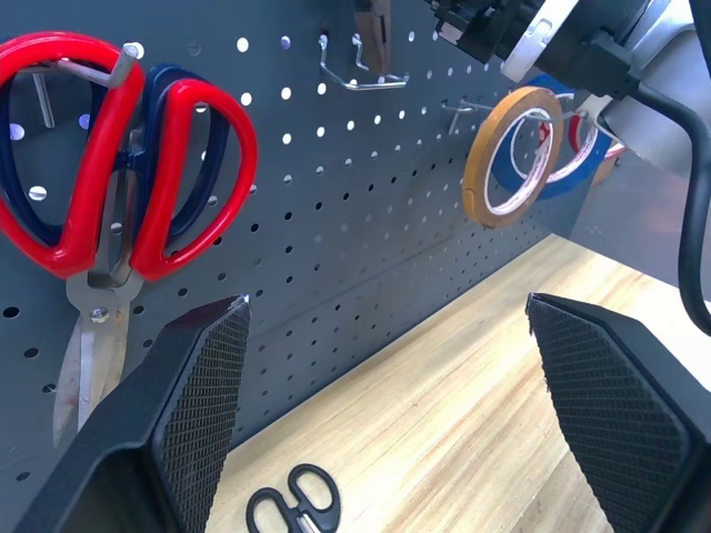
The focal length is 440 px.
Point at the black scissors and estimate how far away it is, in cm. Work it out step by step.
Location: (327, 519)
Edges: (250, 498), (339, 498)
Span in the image = 339 - 250 = 89 px
True span ≈ 6.2 cm
Depth = focal length × true span / span in the image = 440 × 6.2 / 89 = 30.7 cm
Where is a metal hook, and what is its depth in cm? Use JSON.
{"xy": [334, 77], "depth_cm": 23.1}
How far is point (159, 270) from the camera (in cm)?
17.6
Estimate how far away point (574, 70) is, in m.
0.172
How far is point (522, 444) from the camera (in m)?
0.357
